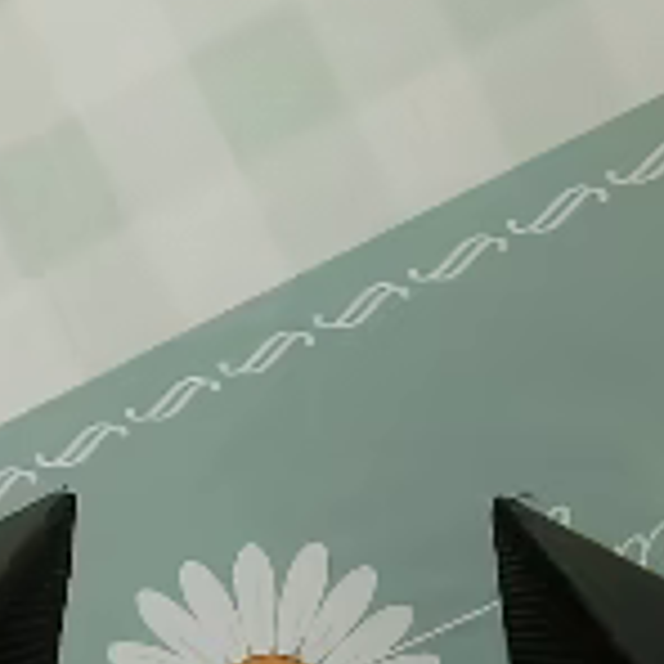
the surface at (172, 141) range from camera:
343 millimeters
lens-to-surface at (298, 132) distance:
344 millimeters
lens-to-surface at (495, 639) distance:
373 millimeters
range the surface at (495, 639) to the surface at (244, 181):
179 millimeters
the surface at (612, 437) depth estimate:
363 millimeters
